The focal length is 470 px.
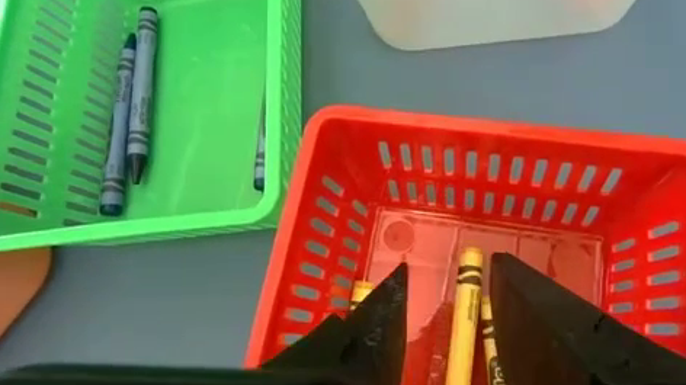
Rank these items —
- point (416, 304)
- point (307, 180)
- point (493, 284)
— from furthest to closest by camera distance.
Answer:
point (416, 304), point (307, 180), point (493, 284)

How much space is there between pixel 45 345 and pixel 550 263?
8.06 inches

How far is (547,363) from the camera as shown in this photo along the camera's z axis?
0.223 ft

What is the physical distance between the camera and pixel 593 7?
17.2 centimetres

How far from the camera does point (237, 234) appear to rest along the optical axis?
20.0cm

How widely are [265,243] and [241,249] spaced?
0.010 m

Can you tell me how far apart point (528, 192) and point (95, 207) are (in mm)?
175

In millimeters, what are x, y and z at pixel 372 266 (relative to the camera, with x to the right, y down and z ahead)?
(12, 28, 179)

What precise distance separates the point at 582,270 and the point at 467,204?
0.047m

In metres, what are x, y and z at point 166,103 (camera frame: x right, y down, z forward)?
(-0.081, -0.041, 0.228)

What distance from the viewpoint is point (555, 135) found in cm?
12.4

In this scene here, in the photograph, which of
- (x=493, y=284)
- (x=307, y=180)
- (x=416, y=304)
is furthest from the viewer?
(x=416, y=304)

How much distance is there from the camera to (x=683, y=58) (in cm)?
17.7

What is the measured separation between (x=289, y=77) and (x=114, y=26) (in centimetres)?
11.6

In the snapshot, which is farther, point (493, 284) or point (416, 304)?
point (416, 304)

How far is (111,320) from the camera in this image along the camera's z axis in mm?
203

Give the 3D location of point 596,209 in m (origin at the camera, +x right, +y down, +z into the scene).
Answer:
(0.088, 0.006, 0.155)

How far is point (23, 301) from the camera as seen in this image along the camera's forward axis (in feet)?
0.671

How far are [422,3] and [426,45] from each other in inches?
1.23

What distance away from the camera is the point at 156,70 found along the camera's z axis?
23.5 cm

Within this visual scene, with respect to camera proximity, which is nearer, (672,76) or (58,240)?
(58,240)

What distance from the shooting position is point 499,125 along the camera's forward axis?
0.129 m

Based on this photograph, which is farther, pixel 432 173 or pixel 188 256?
pixel 188 256
